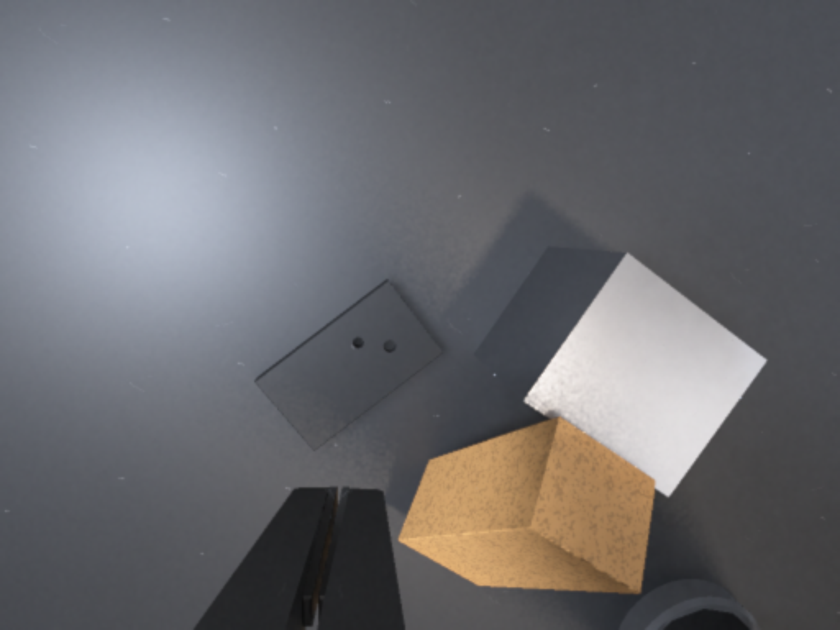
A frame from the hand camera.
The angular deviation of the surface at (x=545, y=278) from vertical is 0°.
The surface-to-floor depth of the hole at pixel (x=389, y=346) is 6 mm.
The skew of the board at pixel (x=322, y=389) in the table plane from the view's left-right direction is 36°.
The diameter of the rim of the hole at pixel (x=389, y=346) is 7 mm.
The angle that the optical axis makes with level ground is 78°.
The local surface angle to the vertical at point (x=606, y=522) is 53°.
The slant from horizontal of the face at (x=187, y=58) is 0°.
